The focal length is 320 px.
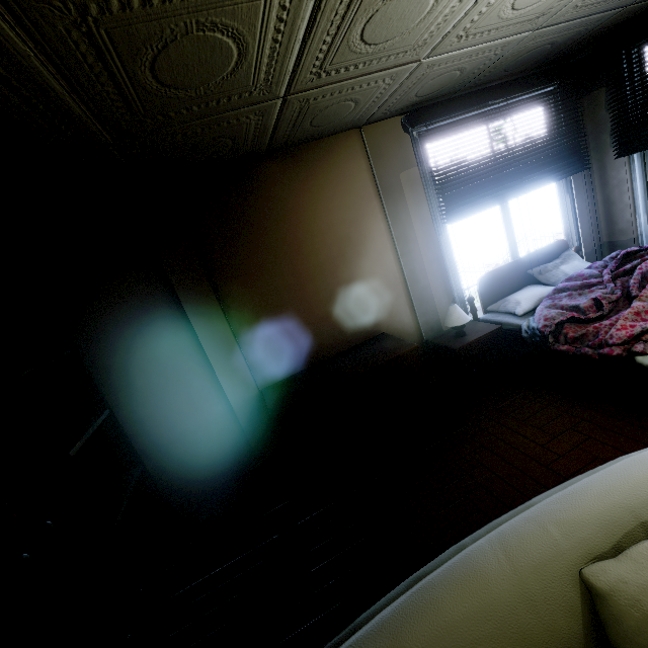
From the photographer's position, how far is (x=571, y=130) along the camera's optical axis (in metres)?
3.68

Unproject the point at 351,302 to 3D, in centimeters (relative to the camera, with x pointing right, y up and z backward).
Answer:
(29, 23, -337)

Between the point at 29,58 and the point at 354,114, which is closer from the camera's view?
the point at 29,58

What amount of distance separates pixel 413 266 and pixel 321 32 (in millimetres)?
2375

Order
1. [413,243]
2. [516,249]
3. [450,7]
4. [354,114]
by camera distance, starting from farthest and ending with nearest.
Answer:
[516,249] → [413,243] → [354,114] → [450,7]

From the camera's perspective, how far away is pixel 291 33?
1402 mm

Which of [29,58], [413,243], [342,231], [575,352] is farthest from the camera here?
[413,243]

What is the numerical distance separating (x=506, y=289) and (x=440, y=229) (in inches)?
43.6

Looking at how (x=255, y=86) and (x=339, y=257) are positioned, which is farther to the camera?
(x=339, y=257)

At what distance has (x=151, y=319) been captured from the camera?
284 centimetres

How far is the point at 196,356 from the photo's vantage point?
2.99 meters

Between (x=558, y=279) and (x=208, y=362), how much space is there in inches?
152

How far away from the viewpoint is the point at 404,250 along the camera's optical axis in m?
3.46

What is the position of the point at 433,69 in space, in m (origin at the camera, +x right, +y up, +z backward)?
(0.81, 1.87, -2.38)

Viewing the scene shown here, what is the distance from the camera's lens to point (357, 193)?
322 centimetres

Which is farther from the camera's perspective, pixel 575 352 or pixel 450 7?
pixel 575 352

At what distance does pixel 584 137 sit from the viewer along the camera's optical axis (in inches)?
144

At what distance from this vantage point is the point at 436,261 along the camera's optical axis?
359 centimetres

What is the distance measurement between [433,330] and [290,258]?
72.1 inches

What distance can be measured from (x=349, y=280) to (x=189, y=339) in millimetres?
1642

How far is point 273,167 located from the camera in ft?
9.71

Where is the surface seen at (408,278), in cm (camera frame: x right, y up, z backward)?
(92, 49, -352)

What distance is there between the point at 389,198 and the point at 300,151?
999mm
